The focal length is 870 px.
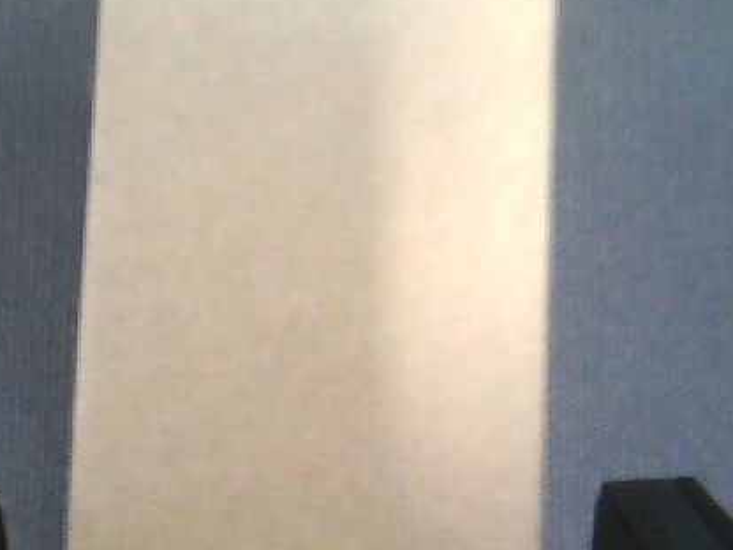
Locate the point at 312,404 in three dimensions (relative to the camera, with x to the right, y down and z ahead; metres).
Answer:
(-0.006, 0.016, 0.104)

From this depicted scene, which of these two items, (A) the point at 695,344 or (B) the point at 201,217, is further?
(A) the point at 695,344

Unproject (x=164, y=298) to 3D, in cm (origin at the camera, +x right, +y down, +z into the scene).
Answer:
(-2.4, 0.3, 10.4)

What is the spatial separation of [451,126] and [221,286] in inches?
1.34

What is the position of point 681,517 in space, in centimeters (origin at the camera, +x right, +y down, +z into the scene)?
(3.5, 2.8, 10.2)

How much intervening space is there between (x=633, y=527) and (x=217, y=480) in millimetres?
48

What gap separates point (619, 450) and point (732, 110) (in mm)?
106

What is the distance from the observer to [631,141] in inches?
10.48

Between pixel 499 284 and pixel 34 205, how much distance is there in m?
0.18

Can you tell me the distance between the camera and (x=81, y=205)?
244 millimetres

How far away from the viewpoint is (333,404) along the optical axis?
0.10 meters

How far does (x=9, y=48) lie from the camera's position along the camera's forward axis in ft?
0.80

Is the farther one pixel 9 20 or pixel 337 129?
pixel 9 20

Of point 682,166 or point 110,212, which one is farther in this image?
point 682,166

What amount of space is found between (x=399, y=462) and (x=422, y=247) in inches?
1.01

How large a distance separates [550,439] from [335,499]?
16.5 cm

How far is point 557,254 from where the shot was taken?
0.25 metres

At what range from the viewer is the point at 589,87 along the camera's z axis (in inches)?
10.47

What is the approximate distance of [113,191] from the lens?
105 millimetres

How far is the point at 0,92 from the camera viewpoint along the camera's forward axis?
0.799 feet

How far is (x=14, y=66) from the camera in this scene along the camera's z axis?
245mm
